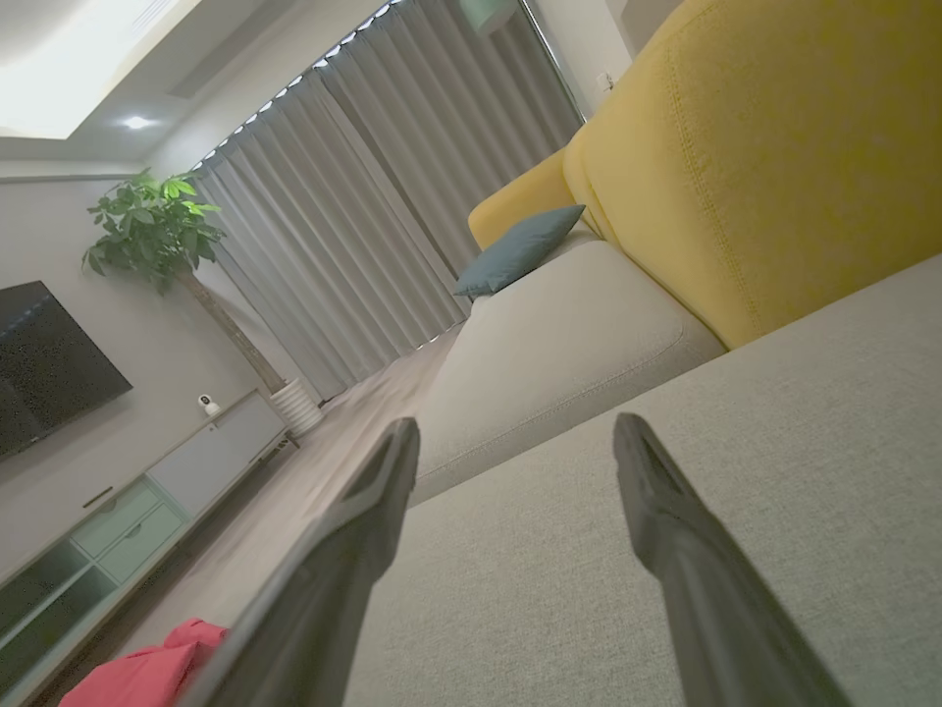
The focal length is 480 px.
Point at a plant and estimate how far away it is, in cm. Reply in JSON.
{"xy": [157, 226], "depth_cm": 300.7}
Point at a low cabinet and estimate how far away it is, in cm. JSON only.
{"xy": [106, 529], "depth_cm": 199.0}
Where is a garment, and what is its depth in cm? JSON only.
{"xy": [147, 673], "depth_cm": 40.0}
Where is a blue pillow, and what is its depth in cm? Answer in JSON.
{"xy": [518, 250], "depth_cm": 173.4}
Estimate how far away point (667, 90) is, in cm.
49.6
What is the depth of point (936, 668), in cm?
17.1
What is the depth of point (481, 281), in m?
1.754
